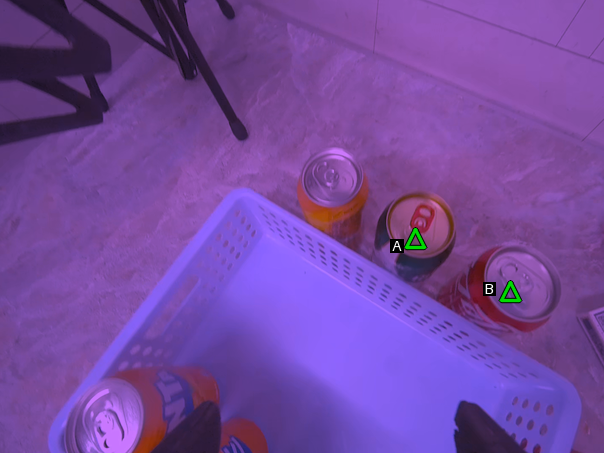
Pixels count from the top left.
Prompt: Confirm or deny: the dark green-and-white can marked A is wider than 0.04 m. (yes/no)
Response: Yes.

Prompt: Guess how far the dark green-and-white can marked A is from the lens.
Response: 0.230 m.

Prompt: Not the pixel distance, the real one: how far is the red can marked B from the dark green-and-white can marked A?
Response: 0.078 m.

